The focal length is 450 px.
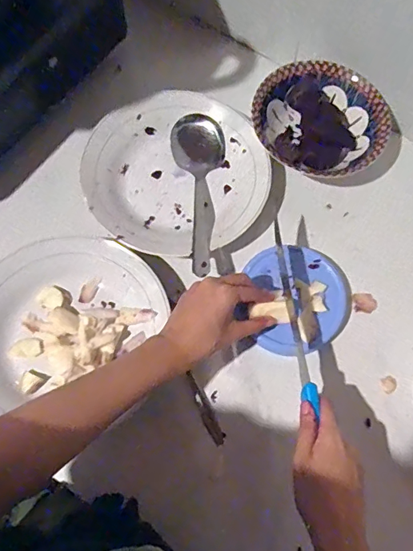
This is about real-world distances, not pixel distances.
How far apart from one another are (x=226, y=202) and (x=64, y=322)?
0.235 meters

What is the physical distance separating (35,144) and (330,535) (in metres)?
0.525

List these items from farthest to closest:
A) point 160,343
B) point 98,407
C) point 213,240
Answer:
point 213,240 > point 160,343 > point 98,407

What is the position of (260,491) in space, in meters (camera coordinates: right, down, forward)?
(0.056, 0.225, 0.467)

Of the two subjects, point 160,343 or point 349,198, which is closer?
point 160,343

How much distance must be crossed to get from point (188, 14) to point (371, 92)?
0.292 meters

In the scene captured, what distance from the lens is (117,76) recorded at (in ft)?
2.067

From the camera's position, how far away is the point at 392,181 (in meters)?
0.579

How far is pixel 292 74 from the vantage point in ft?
1.889

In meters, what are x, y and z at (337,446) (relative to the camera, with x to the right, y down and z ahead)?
(0.114, 0.148, 0.385)

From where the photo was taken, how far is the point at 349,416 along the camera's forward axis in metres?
0.489

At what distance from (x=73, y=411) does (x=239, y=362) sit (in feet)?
0.672

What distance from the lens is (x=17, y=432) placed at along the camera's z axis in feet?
1.054

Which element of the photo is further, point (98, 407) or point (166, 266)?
point (166, 266)

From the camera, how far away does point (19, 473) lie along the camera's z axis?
0.315 meters

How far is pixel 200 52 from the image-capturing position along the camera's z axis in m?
0.703

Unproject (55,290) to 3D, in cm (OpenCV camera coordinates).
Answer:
(-16.8, 1.6, 51.9)

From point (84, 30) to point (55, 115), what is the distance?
106 millimetres

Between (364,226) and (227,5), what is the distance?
35.8 cm

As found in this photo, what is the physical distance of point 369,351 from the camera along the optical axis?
51.6 centimetres

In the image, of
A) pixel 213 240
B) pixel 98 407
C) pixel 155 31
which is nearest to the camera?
pixel 98 407

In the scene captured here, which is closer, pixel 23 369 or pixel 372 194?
pixel 23 369

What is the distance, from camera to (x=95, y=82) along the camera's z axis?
605 millimetres
